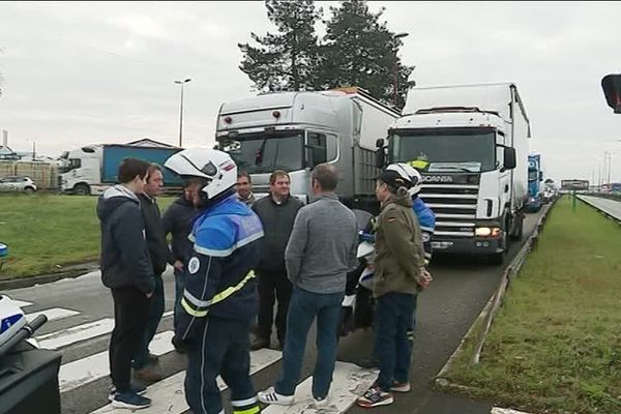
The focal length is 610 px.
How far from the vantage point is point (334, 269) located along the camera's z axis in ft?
15.3

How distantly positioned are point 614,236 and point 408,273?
18.0 m

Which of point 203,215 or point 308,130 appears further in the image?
point 308,130

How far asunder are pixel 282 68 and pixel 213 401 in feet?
147

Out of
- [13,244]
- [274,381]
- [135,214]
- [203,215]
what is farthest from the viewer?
[13,244]

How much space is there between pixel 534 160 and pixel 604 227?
17672 mm

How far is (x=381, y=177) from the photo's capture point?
5.12 m

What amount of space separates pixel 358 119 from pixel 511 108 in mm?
3629

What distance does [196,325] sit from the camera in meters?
3.44

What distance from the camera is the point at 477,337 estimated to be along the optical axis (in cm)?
627

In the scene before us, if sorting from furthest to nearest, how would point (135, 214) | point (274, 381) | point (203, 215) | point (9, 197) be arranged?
point (9, 197), point (274, 381), point (135, 214), point (203, 215)

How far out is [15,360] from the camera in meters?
3.03

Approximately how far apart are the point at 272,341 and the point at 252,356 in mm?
595

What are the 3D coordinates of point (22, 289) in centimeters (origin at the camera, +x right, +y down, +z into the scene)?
(-485, 138, 1025)

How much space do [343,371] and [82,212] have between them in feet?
63.9

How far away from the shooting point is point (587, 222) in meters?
28.8

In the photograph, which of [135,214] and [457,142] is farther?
[457,142]

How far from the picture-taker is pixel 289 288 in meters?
6.37

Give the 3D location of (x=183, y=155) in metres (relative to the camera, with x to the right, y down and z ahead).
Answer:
(-0.74, -0.30, 3.54)

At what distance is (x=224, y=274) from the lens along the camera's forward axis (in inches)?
138

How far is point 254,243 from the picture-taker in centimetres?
361

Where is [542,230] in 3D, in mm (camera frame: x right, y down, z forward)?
(8933, 895, 23422)
